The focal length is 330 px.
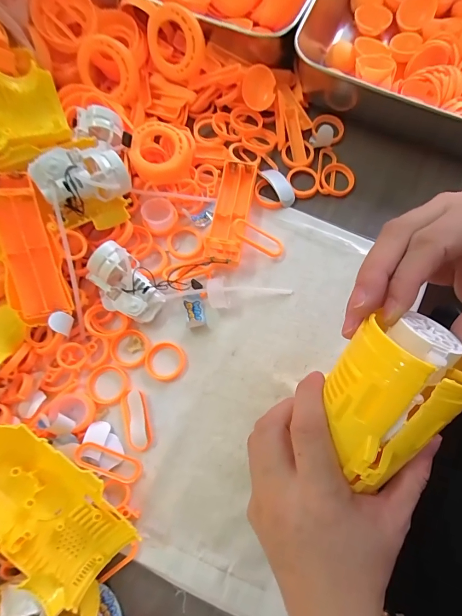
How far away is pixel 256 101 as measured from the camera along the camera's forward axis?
0.386m

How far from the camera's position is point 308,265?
1.080ft

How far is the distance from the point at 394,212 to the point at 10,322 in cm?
37.4

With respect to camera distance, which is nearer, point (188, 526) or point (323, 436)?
point (323, 436)

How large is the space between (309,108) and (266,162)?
0.279 ft

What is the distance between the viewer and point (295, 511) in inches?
5.84

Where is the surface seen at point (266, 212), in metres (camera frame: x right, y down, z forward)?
(0.040, -0.093, 0.355)

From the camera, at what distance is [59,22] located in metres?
0.400

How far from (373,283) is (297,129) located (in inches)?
11.17

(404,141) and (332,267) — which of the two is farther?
(404,141)

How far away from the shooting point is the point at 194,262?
1.104 ft

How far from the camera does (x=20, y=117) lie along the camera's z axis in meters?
0.326

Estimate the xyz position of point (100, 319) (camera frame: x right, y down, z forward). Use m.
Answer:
(-0.117, 0.014, 0.322)

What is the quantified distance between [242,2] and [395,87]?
19.4 cm

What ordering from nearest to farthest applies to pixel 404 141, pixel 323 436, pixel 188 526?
pixel 323 436 → pixel 188 526 → pixel 404 141

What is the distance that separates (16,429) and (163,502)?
123 mm

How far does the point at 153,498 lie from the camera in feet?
0.878

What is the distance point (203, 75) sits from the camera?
15.26 inches

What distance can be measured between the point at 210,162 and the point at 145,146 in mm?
64

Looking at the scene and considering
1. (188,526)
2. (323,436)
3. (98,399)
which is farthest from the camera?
(98,399)

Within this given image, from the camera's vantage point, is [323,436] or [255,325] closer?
[323,436]

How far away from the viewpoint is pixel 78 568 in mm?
231

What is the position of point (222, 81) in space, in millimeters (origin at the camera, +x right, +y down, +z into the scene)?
(-5, -229, 382)
